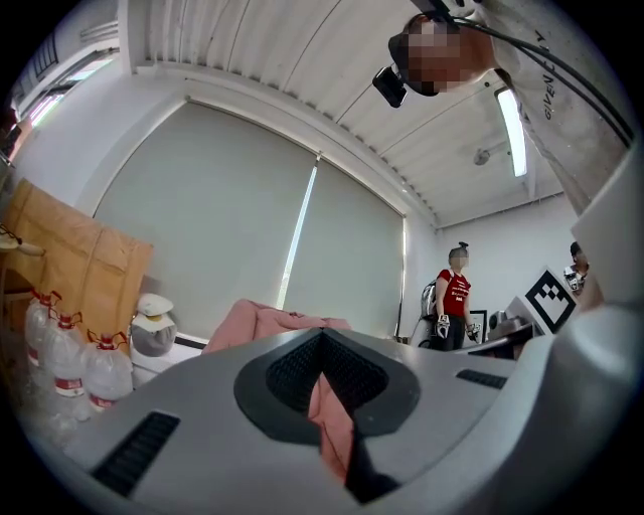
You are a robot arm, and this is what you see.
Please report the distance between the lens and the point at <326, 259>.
I'd estimate 1416 millimeters.
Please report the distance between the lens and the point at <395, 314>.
I'd estimate 1892 millimeters.
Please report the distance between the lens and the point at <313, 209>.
I'd estimate 1438 millimeters.
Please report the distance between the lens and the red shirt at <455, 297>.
I'd estimate 1109 millimeters.
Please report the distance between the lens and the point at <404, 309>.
I'd estimate 1997 millimeters.
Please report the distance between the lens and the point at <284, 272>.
I'd estimate 1188 millimeters.
